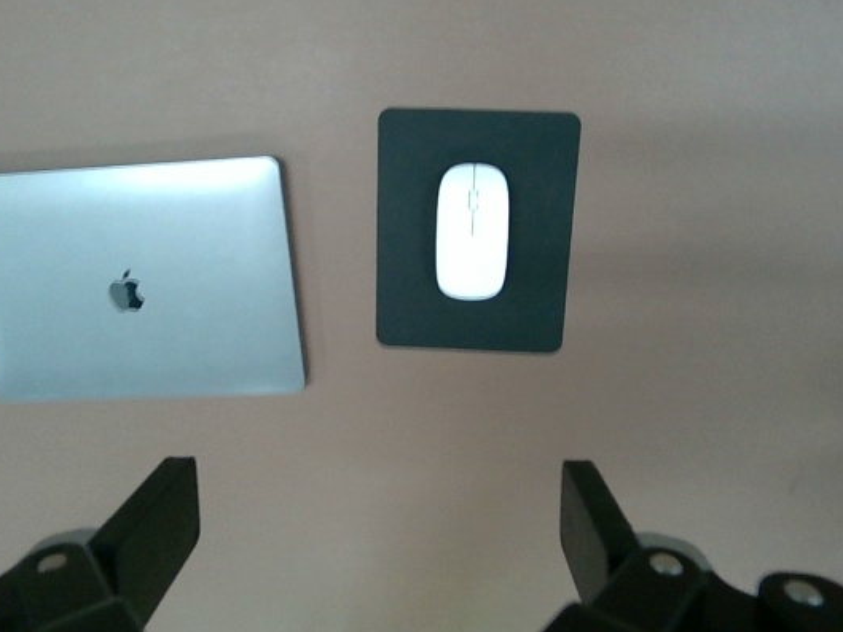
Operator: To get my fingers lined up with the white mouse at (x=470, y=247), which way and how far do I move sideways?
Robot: 53 mm right
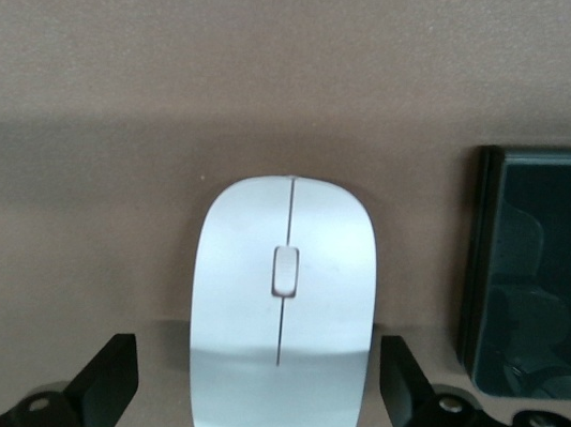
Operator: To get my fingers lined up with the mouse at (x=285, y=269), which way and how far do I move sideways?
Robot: 10 mm right
